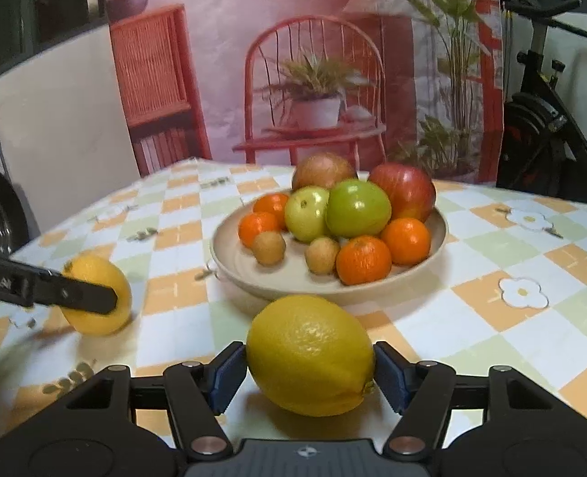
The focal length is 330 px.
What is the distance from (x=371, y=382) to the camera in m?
0.121

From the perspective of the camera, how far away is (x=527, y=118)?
38.21 inches

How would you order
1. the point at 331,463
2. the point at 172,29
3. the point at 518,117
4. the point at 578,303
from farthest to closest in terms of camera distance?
the point at 518,117
the point at 172,29
the point at 578,303
the point at 331,463

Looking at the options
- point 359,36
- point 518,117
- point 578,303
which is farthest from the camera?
point 518,117

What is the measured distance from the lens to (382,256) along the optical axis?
21.7 centimetres

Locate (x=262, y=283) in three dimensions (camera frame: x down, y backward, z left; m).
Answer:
(0.033, -0.253, 0.024)

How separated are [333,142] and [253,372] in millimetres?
909

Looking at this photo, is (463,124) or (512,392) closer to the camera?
(512,392)

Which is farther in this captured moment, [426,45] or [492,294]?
[426,45]

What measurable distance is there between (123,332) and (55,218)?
48.80 inches

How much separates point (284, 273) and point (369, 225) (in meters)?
0.076

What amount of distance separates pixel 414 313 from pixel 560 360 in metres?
0.102

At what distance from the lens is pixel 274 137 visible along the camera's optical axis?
924 mm

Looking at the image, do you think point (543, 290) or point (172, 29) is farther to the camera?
point (172, 29)

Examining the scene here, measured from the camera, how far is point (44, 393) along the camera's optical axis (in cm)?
16.9

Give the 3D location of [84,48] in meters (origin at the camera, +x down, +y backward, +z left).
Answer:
(-0.689, -0.893, 0.743)

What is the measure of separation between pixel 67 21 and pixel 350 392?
5.106ft

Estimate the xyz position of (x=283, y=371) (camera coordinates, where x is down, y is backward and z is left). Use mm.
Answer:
(49, -117, 4)

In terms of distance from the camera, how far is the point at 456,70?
0.925 metres

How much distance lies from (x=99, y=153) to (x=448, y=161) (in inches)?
49.11

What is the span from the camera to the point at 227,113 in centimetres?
86.1

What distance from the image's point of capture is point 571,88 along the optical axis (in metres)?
0.934

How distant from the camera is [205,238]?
0.342 meters
